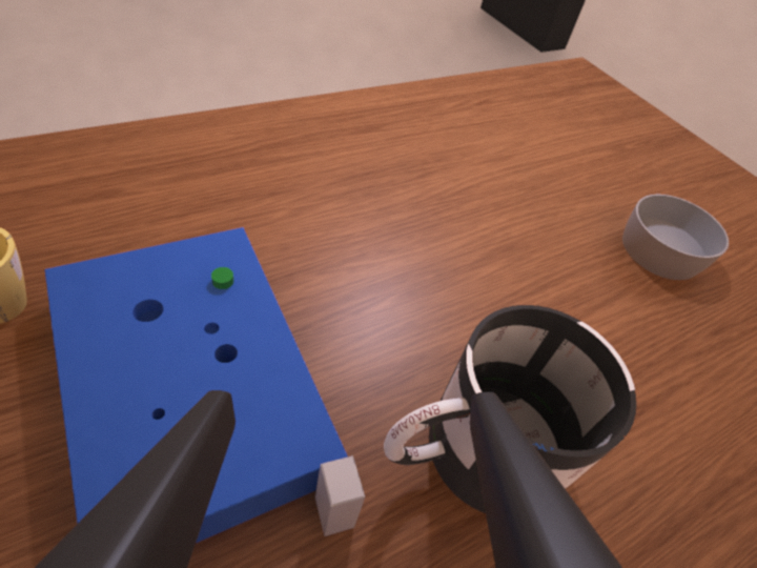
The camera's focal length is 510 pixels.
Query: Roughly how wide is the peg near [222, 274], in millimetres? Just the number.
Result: 14
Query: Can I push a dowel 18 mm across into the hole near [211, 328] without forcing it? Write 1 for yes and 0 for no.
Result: 0
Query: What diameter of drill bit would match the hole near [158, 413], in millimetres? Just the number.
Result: 7
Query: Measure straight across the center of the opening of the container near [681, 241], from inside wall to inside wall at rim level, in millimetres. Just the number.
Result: 79
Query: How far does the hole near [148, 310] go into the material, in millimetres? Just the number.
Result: 12
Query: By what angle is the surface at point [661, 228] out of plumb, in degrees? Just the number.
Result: 90
